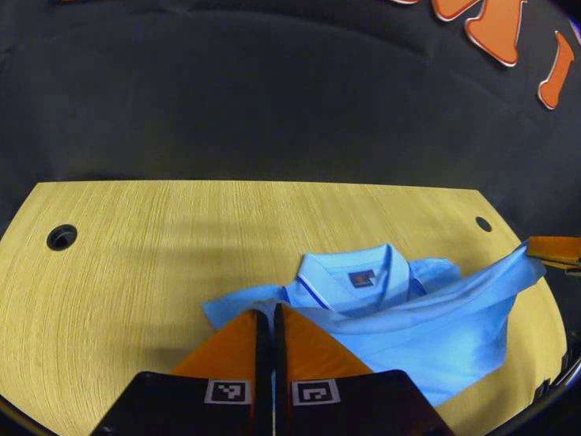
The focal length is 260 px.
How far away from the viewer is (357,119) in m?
0.350

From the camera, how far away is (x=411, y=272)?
34.0 centimetres

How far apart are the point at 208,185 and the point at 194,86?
20.1cm

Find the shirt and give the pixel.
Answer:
[397, 312]

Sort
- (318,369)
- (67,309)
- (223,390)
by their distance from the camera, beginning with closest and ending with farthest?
1. (223,390)
2. (318,369)
3. (67,309)

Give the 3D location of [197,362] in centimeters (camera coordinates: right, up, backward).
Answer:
(-3.7, -6.8, -8.3)

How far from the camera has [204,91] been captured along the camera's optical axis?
0.278m

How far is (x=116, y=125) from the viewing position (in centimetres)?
28.5

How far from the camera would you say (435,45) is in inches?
9.22

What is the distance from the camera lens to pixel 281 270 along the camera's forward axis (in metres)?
0.323

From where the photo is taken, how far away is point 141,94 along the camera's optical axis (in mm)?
258

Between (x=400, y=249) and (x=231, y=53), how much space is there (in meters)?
0.409

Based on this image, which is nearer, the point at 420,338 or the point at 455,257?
the point at 420,338

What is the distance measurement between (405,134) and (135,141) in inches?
17.62

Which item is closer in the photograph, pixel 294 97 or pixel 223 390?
pixel 223 390

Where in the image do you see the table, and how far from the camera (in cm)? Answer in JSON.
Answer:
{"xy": [122, 282], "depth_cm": 25.1}

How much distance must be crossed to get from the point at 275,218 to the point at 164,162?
21.3 cm

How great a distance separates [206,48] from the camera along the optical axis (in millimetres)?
227

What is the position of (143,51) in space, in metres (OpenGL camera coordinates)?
(-0.175, 0.231, -0.204)
